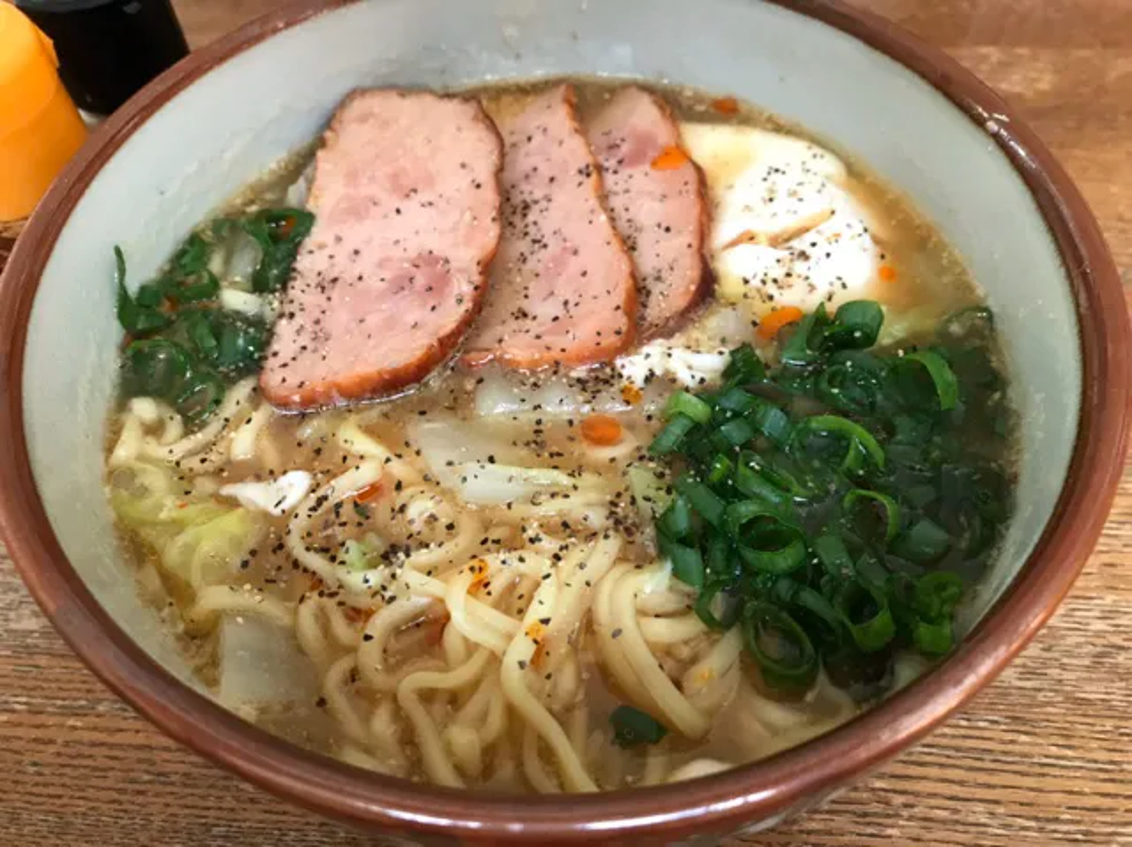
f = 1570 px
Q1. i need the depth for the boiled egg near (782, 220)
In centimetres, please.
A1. 29.8cm

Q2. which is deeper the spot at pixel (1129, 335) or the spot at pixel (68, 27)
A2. The spot at pixel (68, 27)

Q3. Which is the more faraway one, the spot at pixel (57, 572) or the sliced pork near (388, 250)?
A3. The sliced pork near (388, 250)

